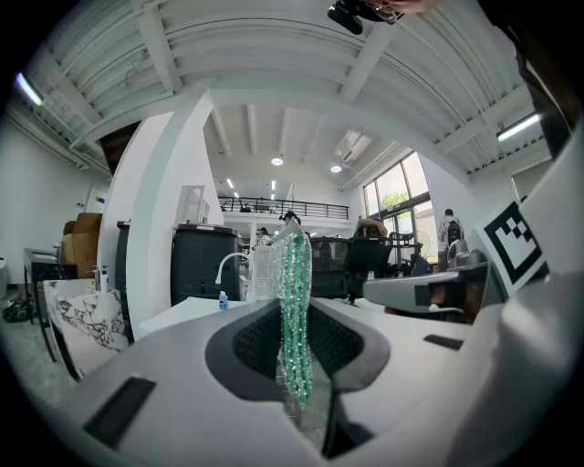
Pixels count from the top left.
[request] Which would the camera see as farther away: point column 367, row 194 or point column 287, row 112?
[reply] point column 367, row 194
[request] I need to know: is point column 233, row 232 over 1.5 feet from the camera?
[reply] yes
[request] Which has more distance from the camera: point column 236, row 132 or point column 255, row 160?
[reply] point column 255, row 160
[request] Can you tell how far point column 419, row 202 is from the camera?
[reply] approximately 13.2 feet
